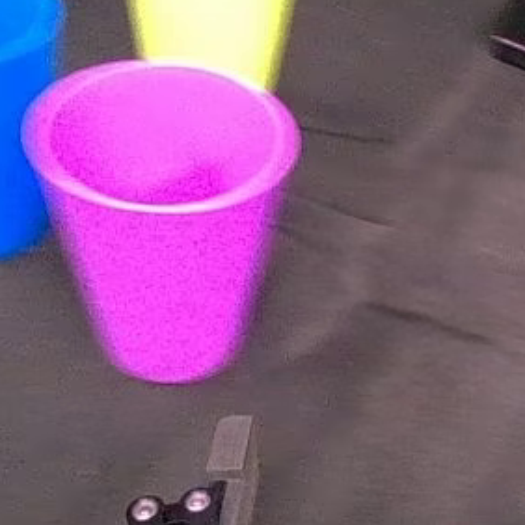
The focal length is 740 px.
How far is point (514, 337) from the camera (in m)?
0.266
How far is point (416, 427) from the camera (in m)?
0.232
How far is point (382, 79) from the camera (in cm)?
37.7
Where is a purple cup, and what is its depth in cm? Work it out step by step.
Location: (161, 161)
Edge pixels: (100, 339), (183, 66)
Size in the image = sqrt((183 - 100)^2 + (339 - 66)^2) = 285 px
Physical size: about 8.4 cm
Distance = focal length * physical size / size in the image = 740 * 8.4 / 285 = 21.8 cm
